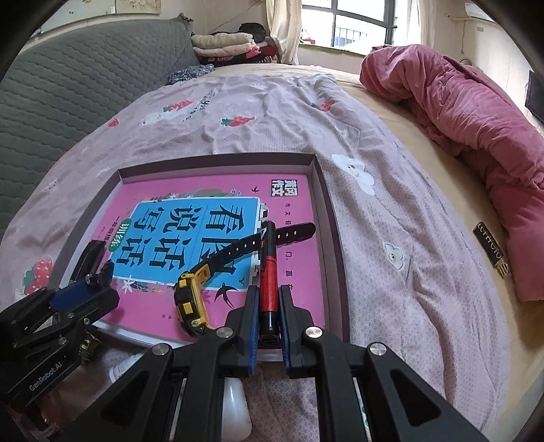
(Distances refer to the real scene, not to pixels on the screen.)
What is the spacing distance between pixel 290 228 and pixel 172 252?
117 millimetres

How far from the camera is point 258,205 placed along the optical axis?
22.8 centimetres

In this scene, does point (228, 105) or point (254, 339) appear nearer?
point (254, 339)

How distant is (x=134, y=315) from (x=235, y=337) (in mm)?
133

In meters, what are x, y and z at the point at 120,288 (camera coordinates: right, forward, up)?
(-0.149, 0.164, -0.050)

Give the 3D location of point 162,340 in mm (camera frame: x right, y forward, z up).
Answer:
(-87, 137, -83)

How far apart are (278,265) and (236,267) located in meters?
0.037

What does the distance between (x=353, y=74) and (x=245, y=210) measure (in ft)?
4.916

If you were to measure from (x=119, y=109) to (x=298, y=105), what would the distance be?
822 millimetres

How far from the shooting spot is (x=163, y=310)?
154 mm

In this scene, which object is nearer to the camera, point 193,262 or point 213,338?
point 213,338

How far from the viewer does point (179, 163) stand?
0.847ft

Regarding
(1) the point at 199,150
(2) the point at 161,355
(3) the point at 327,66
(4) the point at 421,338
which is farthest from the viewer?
(3) the point at 327,66

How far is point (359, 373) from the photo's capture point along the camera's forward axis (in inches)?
2.47

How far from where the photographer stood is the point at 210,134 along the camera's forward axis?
349 mm

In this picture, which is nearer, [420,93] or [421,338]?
[421,338]

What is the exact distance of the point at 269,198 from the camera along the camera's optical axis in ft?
0.774

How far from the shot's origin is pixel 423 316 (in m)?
0.149

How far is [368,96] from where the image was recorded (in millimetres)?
642

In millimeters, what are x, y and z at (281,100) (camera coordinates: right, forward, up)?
(29, 462, 361)

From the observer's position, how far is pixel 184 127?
38.6 cm

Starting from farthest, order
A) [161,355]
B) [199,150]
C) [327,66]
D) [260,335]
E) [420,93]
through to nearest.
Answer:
[327,66] → [420,93] → [199,150] → [260,335] → [161,355]

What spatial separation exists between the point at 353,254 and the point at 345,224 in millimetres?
44
